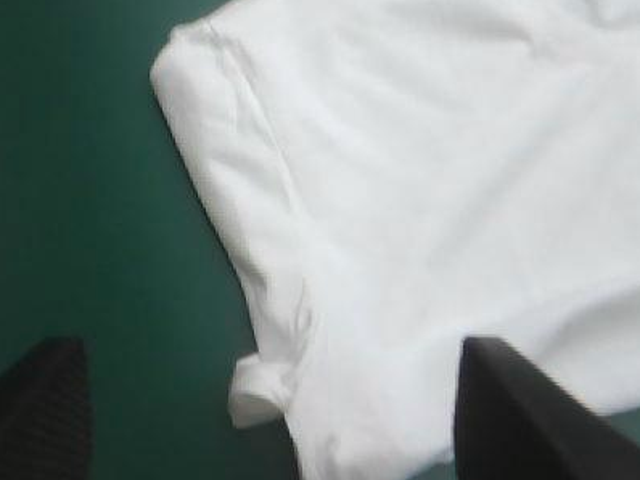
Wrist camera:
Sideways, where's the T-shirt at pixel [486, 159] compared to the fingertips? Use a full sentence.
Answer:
With respect to the gripper tips, the lateral displacement of the T-shirt at pixel [486, 159] is 4.5 inches to the right.
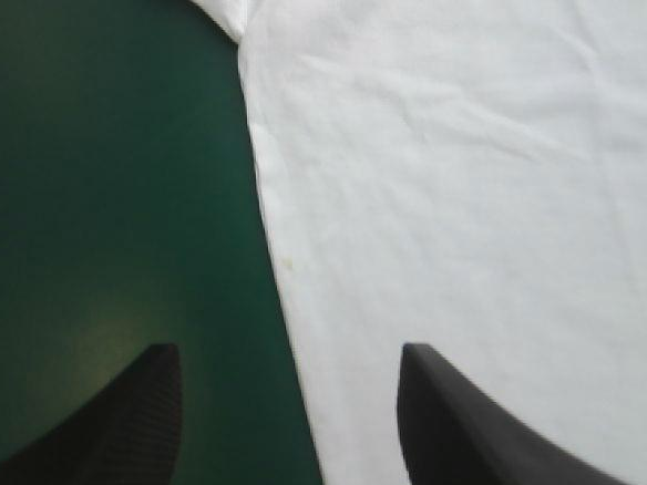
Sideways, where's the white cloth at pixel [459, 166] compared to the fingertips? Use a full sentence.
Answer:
With respect to the gripper tips, the lateral displacement of the white cloth at pixel [459, 166] is 2.9 inches to the right.
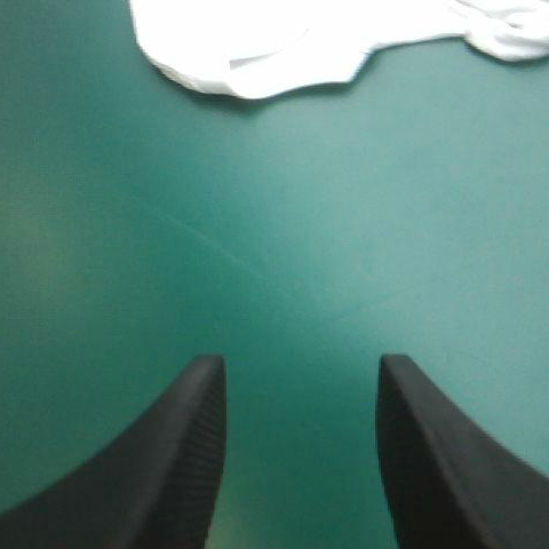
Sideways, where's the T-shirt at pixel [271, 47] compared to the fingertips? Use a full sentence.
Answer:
With respect to the gripper tips, the lateral displacement of the T-shirt at pixel [271, 47] is 0.6 inches to the left.
